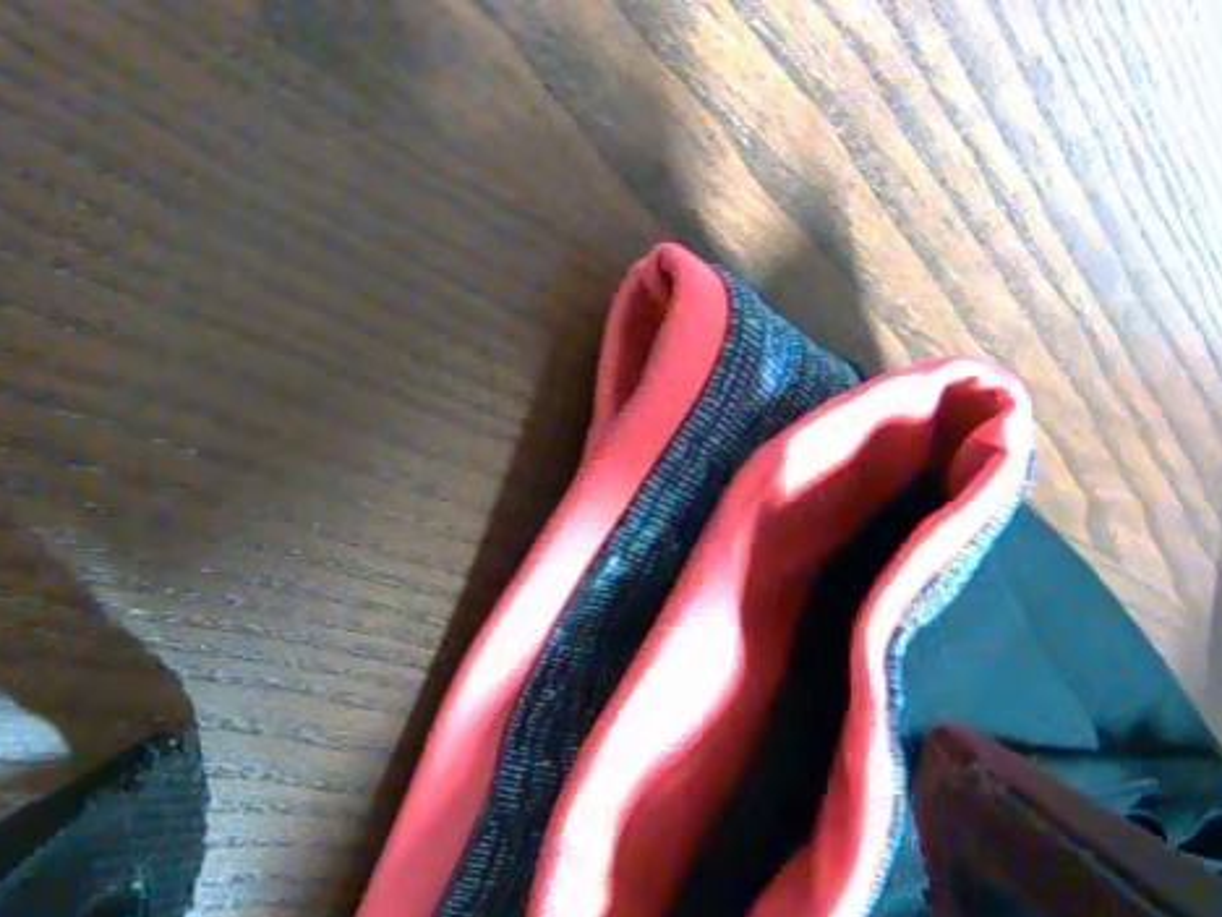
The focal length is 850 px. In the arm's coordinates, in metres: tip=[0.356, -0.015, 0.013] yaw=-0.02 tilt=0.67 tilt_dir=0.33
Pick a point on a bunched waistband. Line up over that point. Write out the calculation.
Bunched waistband: pixel (748, 602)
Where the gripper would land: (479, 728)
Offset right in the picture ≈ 0.031 m
Offset up in the picture ≈ 0.015 m
Picture right, in the arm's axes = (cos(yaw), sin(yaw)) = (cos(-0.02), sin(-0.02)) = (1.000, -0.020)
Picture up, in the arm's axes = (-sin(yaw), cos(yaw)) = (0.020, 1.000)
Move = offset right × picture right + offset up × picture up = 0.031 × (1.000, -0.020) + 0.015 × (0.020, 1.000) = (0.031, 0.014) m
Goal = tip + move = (0.356, -0.015) + (0.031, 0.014) = (0.387, -0.001) m
Length of the move = √(0.031² + 0.014²) = 0.034 m
Lined up already (within 0.02 m)? 0.034 ≥ 0.02, so no
